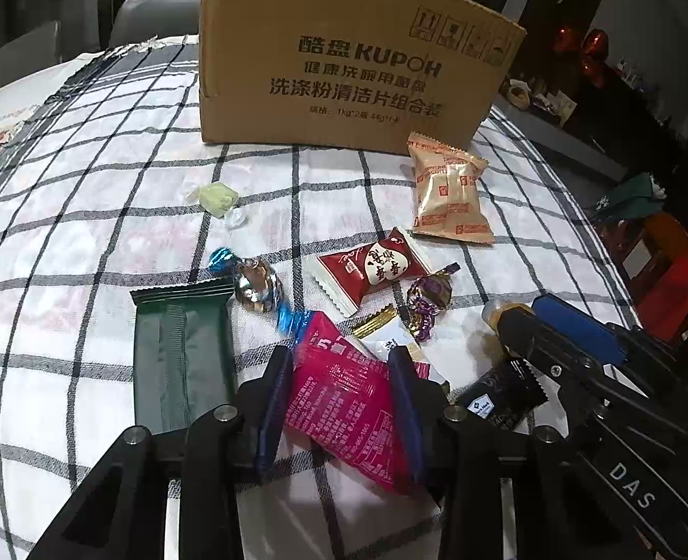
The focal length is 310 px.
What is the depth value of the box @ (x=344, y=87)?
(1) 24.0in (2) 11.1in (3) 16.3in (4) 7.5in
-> (4)
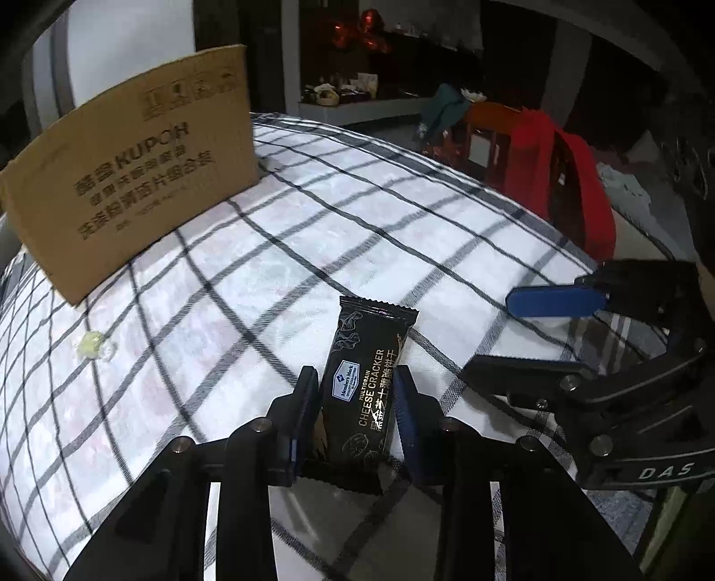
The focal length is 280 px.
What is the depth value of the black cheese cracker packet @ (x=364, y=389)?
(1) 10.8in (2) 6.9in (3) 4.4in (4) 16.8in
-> (3)
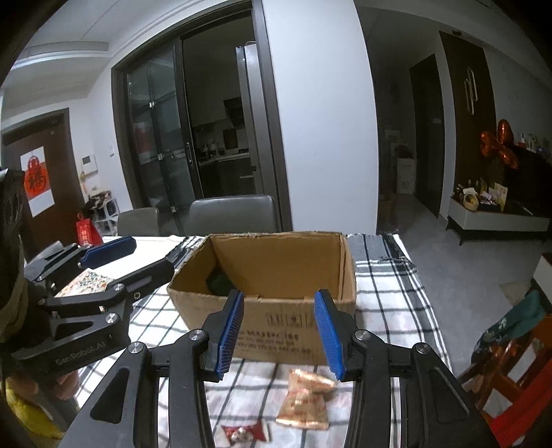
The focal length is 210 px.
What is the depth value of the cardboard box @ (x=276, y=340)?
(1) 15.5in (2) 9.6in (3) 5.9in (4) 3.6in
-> (2)
